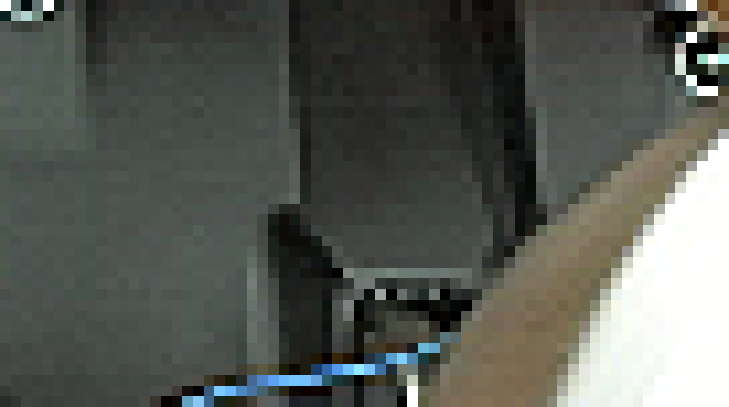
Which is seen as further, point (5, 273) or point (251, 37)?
point (251, 37)

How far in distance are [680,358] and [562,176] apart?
577mm

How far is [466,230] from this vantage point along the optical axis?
2.227 feet

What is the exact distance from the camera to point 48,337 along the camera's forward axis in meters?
0.48

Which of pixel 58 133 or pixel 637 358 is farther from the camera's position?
pixel 58 133

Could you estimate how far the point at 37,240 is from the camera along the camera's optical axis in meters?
0.49

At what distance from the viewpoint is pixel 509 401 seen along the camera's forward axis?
0.12m

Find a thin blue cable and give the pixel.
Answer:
(198, 401)

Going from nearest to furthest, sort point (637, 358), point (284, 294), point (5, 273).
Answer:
point (637, 358), point (5, 273), point (284, 294)

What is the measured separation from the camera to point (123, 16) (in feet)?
1.77

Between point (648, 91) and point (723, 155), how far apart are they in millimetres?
669

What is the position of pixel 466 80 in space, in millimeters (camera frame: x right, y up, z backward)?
(71, 89, -717)

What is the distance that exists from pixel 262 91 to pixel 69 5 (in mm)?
126

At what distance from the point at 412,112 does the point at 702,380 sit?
21.23 inches

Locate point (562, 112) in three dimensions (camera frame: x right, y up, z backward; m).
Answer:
(0.137, 0.065, -0.716)

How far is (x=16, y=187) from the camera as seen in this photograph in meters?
0.49

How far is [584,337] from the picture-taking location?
0.12 meters

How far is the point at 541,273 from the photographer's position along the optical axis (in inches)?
5.45
